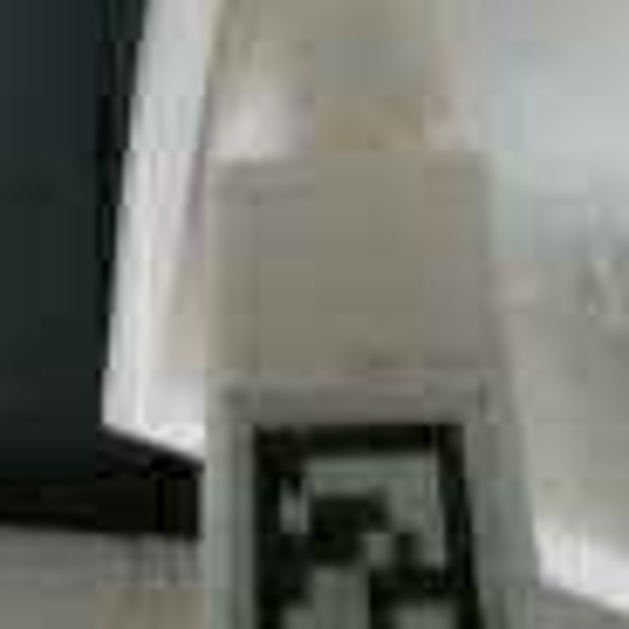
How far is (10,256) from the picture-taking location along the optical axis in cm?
17.2

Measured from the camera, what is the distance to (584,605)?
0.19 metres

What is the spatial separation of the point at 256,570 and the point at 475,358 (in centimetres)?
2.6

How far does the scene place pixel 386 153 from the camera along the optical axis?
11.9 cm

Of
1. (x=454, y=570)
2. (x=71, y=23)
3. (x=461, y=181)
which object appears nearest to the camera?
(x=454, y=570)

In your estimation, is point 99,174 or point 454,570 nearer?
point 454,570

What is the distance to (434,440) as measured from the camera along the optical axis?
104 millimetres

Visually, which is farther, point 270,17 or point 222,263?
point 270,17

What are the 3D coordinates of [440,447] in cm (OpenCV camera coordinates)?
(1.2, 0.7, 10.4)

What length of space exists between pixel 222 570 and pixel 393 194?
0.03 meters

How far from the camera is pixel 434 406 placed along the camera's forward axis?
0.347 feet

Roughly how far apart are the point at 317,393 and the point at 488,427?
0.02 m

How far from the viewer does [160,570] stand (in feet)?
0.63

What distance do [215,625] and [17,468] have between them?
10.4 cm

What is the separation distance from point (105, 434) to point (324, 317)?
0.283 feet

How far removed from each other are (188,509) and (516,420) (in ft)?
0.32

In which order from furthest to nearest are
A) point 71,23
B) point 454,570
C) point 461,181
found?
point 71,23
point 461,181
point 454,570

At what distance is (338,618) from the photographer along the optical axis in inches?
3.74

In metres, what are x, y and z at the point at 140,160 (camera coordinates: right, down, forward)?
(-0.022, -0.011, 0.136)

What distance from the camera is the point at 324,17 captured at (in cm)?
13.0

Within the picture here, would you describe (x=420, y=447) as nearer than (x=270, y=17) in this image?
Yes

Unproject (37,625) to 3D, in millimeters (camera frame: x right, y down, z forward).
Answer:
(-49, 31, 185)

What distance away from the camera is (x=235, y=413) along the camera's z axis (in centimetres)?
10.4
